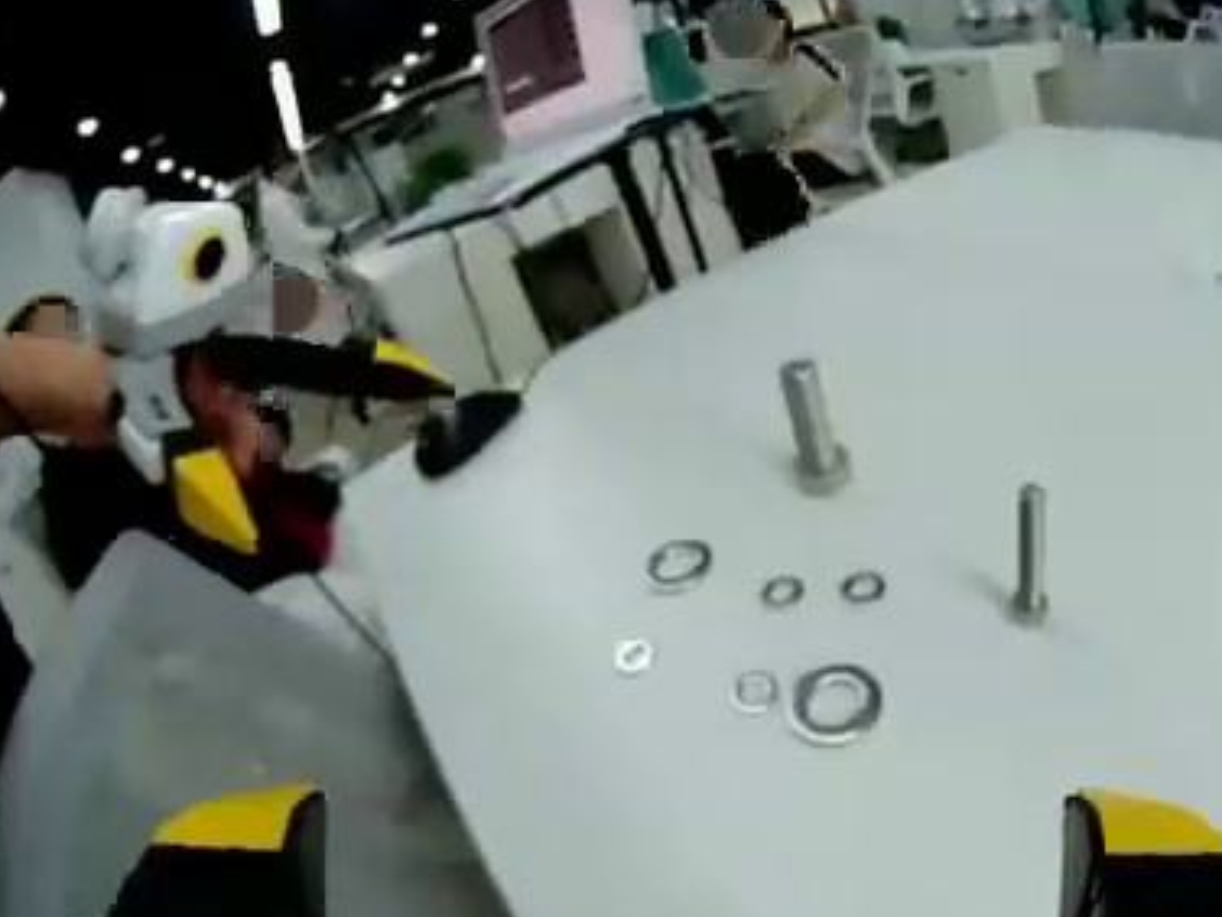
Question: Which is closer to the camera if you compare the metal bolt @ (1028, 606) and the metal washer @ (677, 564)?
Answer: The metal bolt.

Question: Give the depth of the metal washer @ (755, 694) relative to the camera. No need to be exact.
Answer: 26 centimeters.

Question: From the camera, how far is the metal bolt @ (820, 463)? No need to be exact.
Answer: 34 centimeters.

